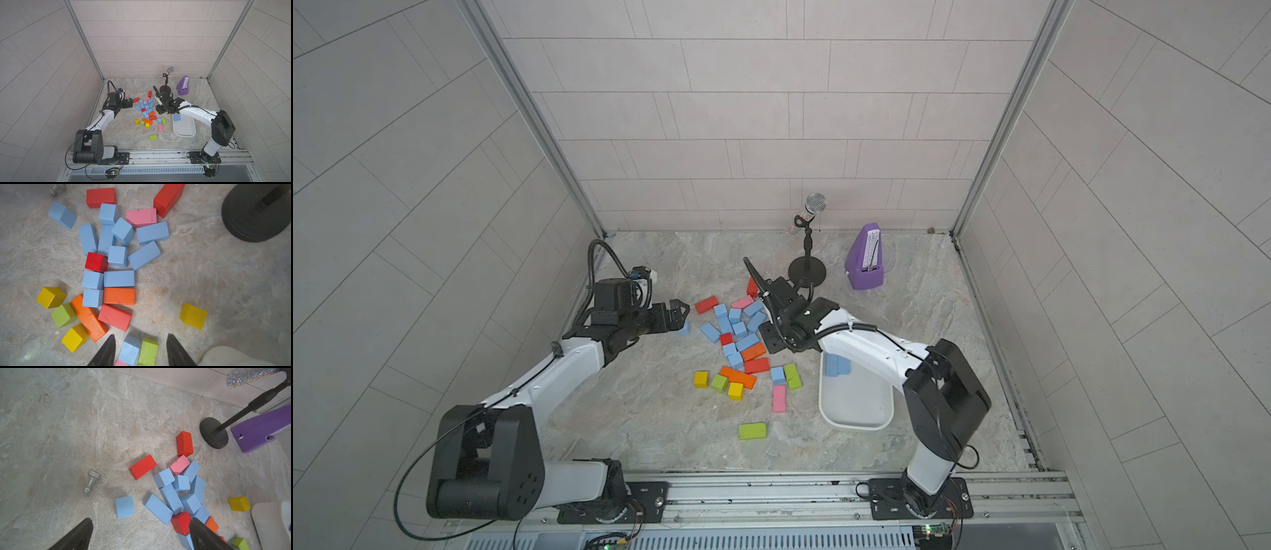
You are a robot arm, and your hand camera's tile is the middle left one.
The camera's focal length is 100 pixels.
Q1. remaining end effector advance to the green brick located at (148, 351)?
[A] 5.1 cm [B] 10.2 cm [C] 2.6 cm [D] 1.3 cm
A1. A

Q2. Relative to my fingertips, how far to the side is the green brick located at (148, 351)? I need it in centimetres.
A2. right by 1.2 cm

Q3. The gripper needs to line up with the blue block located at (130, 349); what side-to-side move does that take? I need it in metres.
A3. left by 0.019 m

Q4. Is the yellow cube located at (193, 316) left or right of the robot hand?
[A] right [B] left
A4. A

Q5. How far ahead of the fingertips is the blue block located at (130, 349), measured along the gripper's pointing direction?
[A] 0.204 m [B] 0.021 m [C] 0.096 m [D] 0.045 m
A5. D

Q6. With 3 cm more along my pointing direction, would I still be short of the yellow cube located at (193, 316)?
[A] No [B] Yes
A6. B

